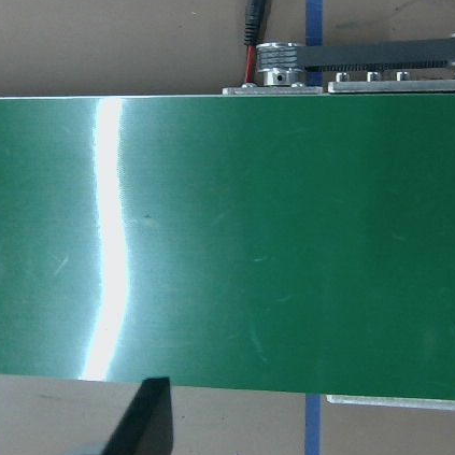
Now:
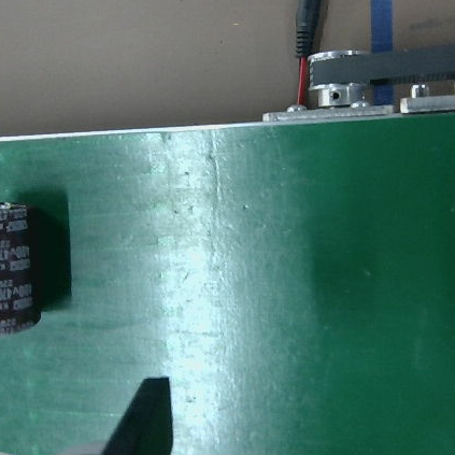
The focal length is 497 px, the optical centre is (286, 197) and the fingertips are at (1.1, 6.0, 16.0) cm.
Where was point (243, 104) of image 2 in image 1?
[199, 79]
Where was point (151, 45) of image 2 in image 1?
[116, 24]
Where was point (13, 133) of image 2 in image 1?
out of view
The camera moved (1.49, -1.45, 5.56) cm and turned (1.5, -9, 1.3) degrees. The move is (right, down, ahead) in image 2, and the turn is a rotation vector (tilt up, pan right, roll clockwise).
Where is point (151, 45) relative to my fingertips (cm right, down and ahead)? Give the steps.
In image 1: (116, 24)
Lens distortion: small
Corrected for the turn = (116, 24) rotated by (-1.5, 9, -1.3) degrees = (197, 48)
Shift in x = 197 − 151 = 46 px
Pixels from centre = 197 − 286 = -89 px
Depth = (focal length × move right − pixels from centre × move ahead) ÷ shift = (497 × 1.49 − (-89) × 5.56) ÷ 46 = (740.53 − (-494.84)) ÷ 46 = 1235.37 ÷ 46 = 26.9 cm
Right of the camera = (x − centre x) × depth ÷ focal length = (151 − 286) × 26.9 ÷ 497 = -7.3 cm
Down from the camera = (y − centre y) × depth ÷ focal length = (45 − 197) × 26.9 ÷ 497 = -8.2 cm
Offset = (right, down, depth) − fingertips = (-7.3, -8.2, 26.9) − (1.1, 6.0, 16.0) = (-8.4, -14.2, 10.9) cm
If I closed now, would that point be between the fingertips? no
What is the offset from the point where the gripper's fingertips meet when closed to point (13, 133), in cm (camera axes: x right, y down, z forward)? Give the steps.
In image 1: out of view, so can't triangulate
Depth by eye ≈ 29.8 cm
Right of the camera = (x − centre x) × depth ÷ focal length = (13 − 286) × 29.8 ÷ 497 = -16.4 cm
Down from the camera = (y − centre y) × depth ÷ focal length = (133 − 197) × 29.8 ÷ 497 = -3.8 cm
Offset = (right, down, depth) − fingertips = (-16.4, -3.8, 29.8) − (1.1, 6.0, 16.0) = (-17.5, -9.8, 13.8) cm
If I closed now, would that point be between the fingertips? no
